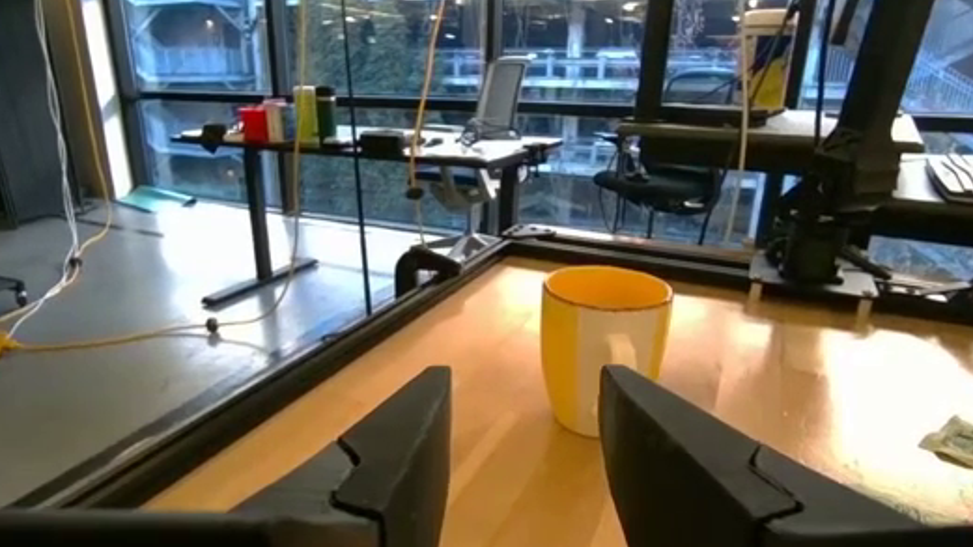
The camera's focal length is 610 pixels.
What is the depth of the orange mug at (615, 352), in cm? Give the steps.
True size ≈ 8.0 cm
Endpoints: (540, 348), (663, 356)
Apparent size = √((663 - 540)² + (356 - 348)²) = 123 px
Distance from the camera = focal length · true size / apparent size = 610 · 8.0 / 123 = 39.7 cm
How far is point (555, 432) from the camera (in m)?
0.43
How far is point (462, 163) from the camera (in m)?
2.09
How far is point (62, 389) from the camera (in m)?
2.15
